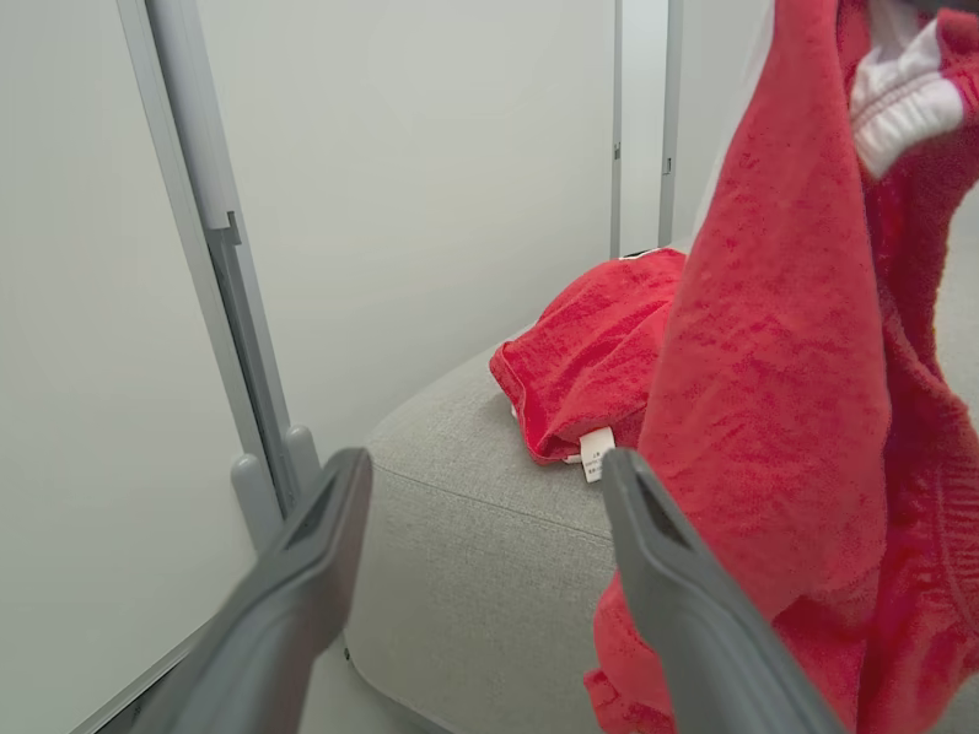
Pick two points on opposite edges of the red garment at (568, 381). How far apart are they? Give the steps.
Physical size: about 14.9 cm
Opposite edges: (546, 465), (600, 264)
Size in the image = sqrt((600 - 546)^2 + (465 - 264)^2) = 208 px
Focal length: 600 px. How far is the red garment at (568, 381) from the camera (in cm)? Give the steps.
Distance = focal length * physical size / size in the image = 600 * 14.9 / 208 = 43.0 cm
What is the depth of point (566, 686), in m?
0.389
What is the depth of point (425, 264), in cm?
91.2
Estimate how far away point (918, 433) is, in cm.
17.4
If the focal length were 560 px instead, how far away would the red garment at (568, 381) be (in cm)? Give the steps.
Distance = focal length * physical size / size in the image = 560 * 14.9 / 208 = 40.1 cm
